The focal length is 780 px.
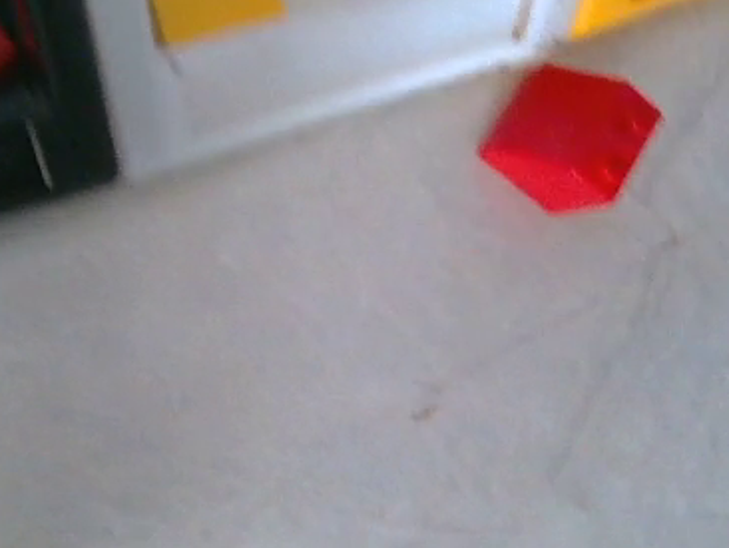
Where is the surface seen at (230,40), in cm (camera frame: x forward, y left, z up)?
(16.2, 2.8, 4.8)

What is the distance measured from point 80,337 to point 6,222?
0.03 meters

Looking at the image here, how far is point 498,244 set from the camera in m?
0.24

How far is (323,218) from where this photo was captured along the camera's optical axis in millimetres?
218

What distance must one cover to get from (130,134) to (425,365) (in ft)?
0.36

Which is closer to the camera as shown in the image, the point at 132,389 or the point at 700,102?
the point at 132,389

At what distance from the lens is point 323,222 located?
0.22 meters

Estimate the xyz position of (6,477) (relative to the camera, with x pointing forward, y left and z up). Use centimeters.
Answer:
(18.6, 8.8, -5.0)

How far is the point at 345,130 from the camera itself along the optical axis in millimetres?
222

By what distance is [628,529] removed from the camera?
25.0cm

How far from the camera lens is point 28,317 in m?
0.19

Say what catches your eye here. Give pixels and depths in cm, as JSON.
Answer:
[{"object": "white bin", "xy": [341, 36], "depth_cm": 17.4}, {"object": "red lego", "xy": [574, 138], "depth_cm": 21.9}]

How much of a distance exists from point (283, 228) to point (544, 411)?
98mm

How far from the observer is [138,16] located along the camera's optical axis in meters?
0.14

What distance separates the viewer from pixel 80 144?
15.7cm

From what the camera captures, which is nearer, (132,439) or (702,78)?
(132,439)

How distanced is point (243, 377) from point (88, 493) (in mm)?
49

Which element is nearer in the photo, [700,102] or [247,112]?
[247,112]
